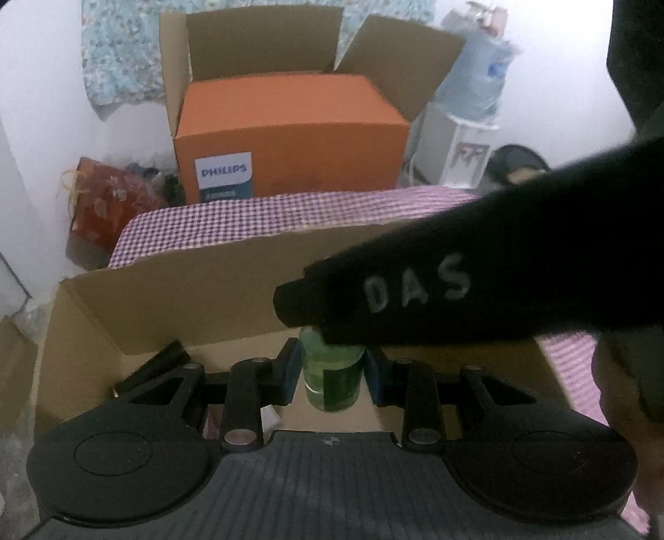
distance camera the point at (122, 424)
Give it in meters. Leave out the unit.
Answer: 0.055
how about the point at (423, 15), is it farther than 2 m from the camera
Answer: nope
The point at (500, 140) vs the point at (151, 479): is the first one farther from the camera?
Answer: yep
Compare the depth of the point at (106, 392) and the point at (556, 124); which is closer to the camera?
Answer: point at (106, 392)
Would the point at (348, 437) be more than 0.09 m from the camera in this shot?
Answer: nope
